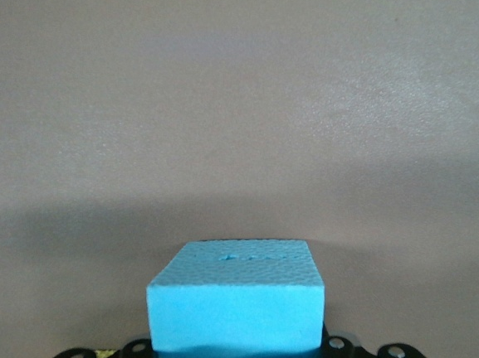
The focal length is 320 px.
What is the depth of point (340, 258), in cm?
16.6
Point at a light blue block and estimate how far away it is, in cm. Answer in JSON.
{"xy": [250, 296], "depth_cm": 10.3}
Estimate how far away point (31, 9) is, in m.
0.154
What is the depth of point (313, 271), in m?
0.118
